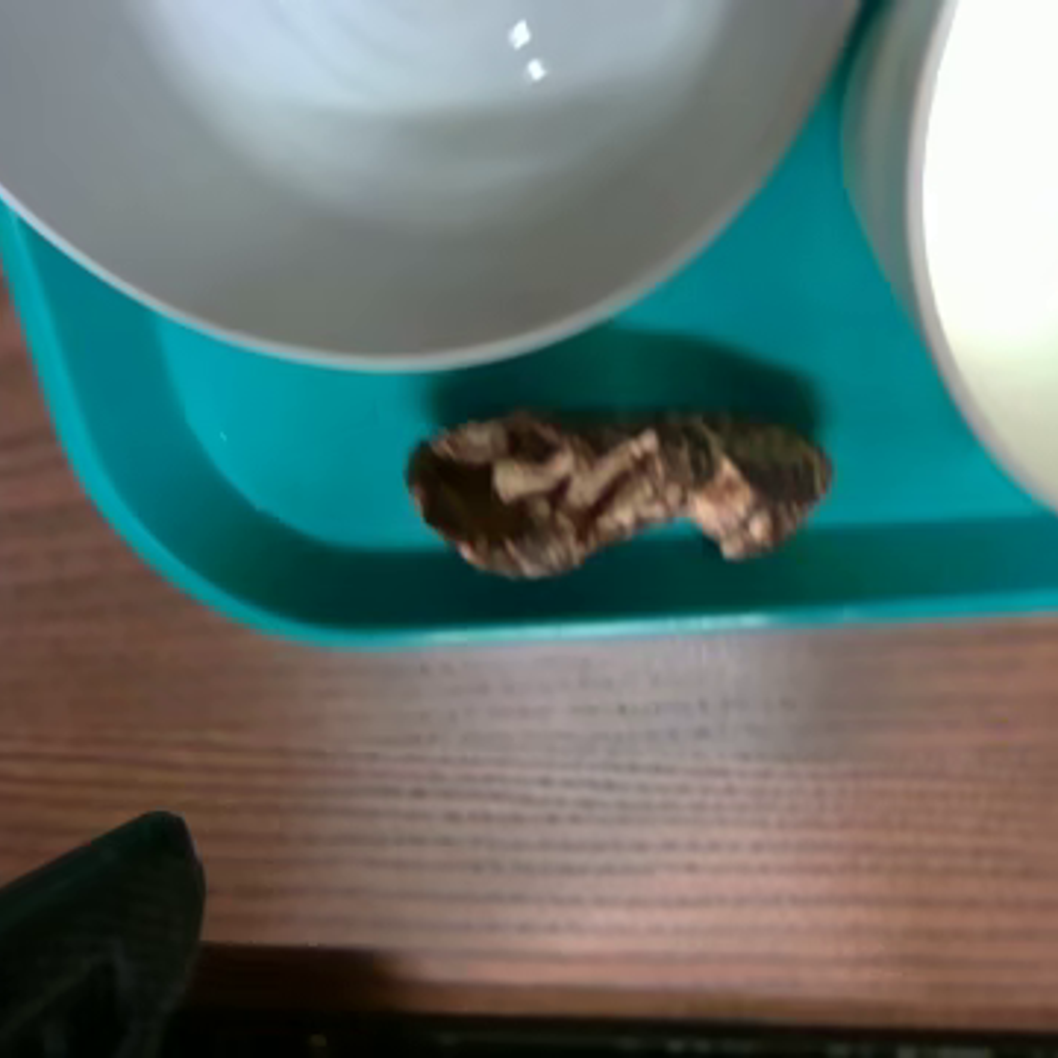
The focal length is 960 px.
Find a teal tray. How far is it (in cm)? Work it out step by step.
Location: (239, 445)
Endpoints: (781, 168), (806, 623)
Size in pixels = sqrt((806 - 781)^2 + (623 - 168)^2) = 456 px
Real size: about 8.0 cm
Depth = focal length * real size / size in pixels = 960 * 8.0 / 456 = 16.8 cm
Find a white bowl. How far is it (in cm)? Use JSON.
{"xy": [383, 180], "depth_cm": 15.2}
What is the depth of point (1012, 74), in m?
0.148
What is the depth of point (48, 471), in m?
0.184
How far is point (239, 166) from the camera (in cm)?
14.3
